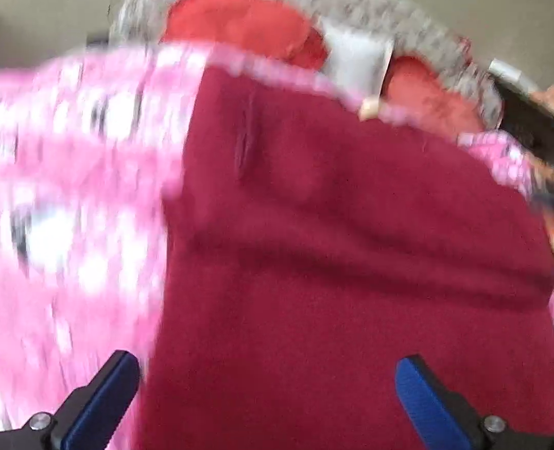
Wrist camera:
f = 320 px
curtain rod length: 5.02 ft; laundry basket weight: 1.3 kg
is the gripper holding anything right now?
no, its jaws are open and don't seem to be holding anything.
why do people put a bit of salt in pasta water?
it seasons the pasta while it cooks so it doesn't taste bland.
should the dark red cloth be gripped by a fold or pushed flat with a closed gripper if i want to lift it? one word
fold
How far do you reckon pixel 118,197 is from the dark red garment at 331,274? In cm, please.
15.6
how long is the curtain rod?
5.02 ft
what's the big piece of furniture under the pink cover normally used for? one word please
sleeping
